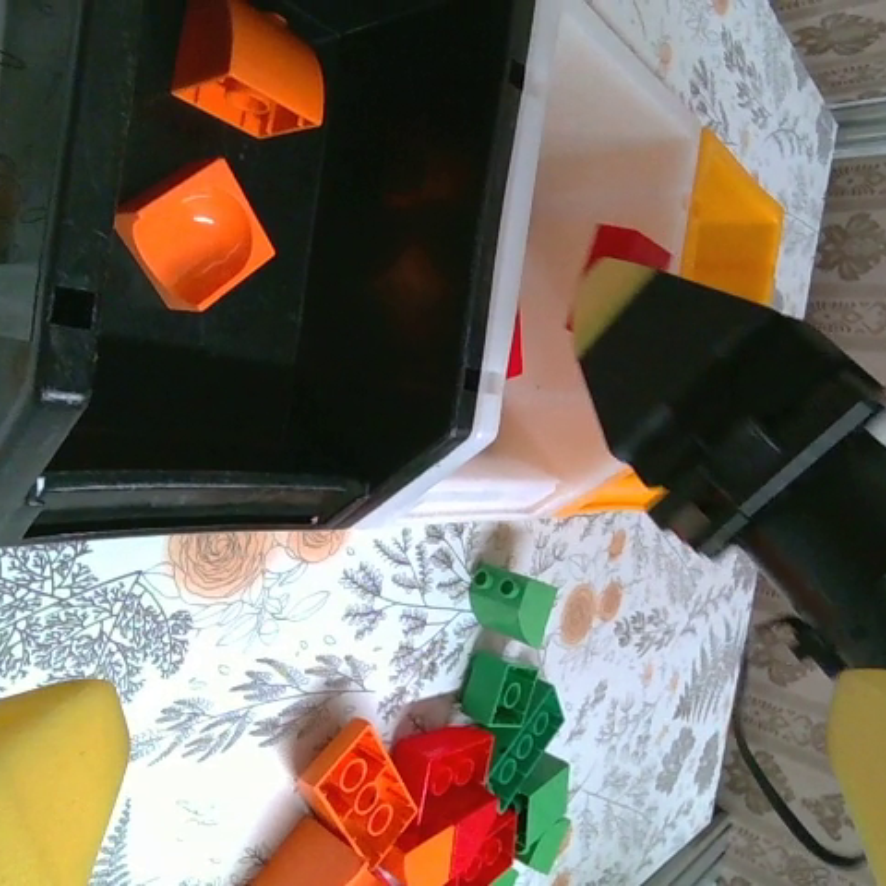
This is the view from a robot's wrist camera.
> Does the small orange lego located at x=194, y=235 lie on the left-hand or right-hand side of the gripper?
Left.
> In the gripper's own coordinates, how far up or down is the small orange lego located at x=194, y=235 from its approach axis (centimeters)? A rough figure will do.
4 cm up.
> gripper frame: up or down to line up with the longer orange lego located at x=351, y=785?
Down.
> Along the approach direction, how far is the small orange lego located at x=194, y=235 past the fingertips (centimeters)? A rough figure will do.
14 cm.
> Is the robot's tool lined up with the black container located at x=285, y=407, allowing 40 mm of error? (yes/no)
No.
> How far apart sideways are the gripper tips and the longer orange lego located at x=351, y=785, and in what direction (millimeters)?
46 mm left.
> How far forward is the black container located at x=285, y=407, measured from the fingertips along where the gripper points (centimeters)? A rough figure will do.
16 cm.
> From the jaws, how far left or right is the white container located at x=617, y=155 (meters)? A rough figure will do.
0.06 m right.
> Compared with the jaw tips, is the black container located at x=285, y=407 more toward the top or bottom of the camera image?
Top.
